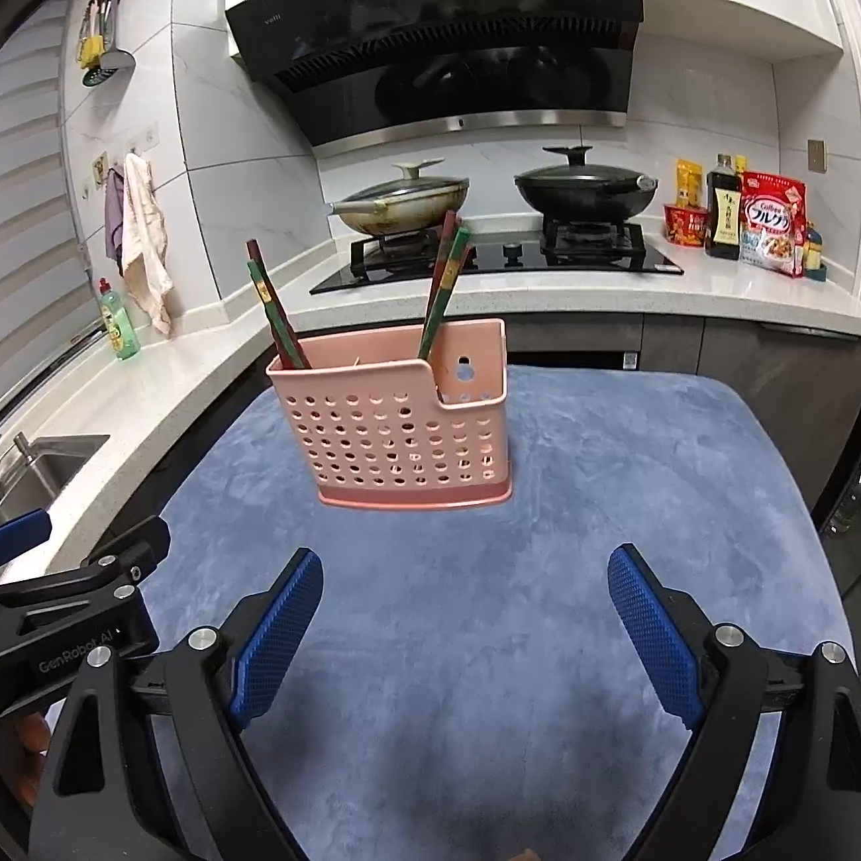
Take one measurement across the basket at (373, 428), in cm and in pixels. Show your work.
Actual span ≈ 16.0 cm
Edges: (384, 329), (396, 510)
Span in the image = √((396 − 384)² + (510 − 329)²) = 181 px
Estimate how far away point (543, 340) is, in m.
0.698
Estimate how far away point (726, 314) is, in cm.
59.1
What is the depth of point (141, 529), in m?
0.121
